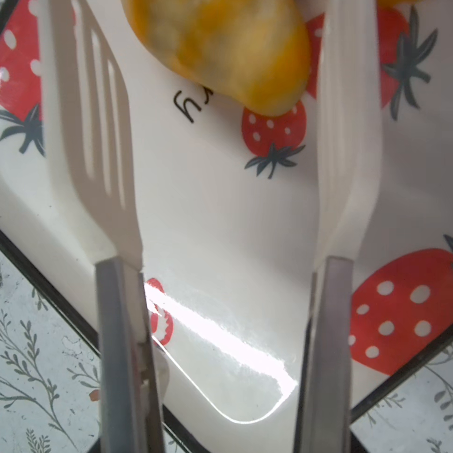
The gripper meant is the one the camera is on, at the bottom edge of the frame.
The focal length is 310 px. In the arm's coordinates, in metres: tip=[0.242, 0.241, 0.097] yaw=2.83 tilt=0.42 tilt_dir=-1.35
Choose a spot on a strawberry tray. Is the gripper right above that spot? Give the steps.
Strawberry tray: pixel (220, 274)
Going straight down, the gripper lands at: (262, 331)
Gap right in the image ≈ -0.023 m
Gap up in the image ≈ 0.029 m
Image right, in the arm's axes = (cos(yaw), sin(yaw)) = (cos(2.83), sin(2.83)) = (-0.952, 0.307)
Image up, in the arm's axes = (-sin(yaw), cos(yaw)) = (-0.307, -0.952)
Move = gap right × image right + gap up × image up = -0.023 × (-0.952, 0.307) + 0.029 × (-0.307, -0.952) = (0.013, -0.035) m
New position = tip + move = (0.242, 0.241) + (0.013, -0.035) = (0.255, 0.206) m
Distance to move = √(0.013² + (-0.035)²) = 0.037 m
Lined up (within 0.02 m)? 0.037 ≥ 0.02, so no
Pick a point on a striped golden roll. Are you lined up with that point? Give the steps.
Striped golden roll: pixel (220, 37)
Going straight down, the gripper lands at: (262, 331)
Gap right in the image ≈ -0.014 m
Gap up in the image ≈ 0.126 m
Image right, in the arm's axes = (cos(yaw), sin(yaw)) = (cos(2.83), sin(2.83)) = (-0.952, 0.307)
Image up, in the arm's axes = (-sin(yaw), cos(yaw)) = (-0.307, -0.952)
Move = gap right × image right + gap up × image up = -0.014 × (-0.952, 0.307) + 0.126 × (-0.307, -0.952) = (-0.025, -0.124) m
New position = tip + move = (0.242, 0.241) + (-0.025, -0.124) = (0.217, 0.117) m
Distance to move = √((-0.025)² + (-0.124)²) = 0.126 m
Lined up (within 0.02 m)? 0.126 ≥ 0.02, so no
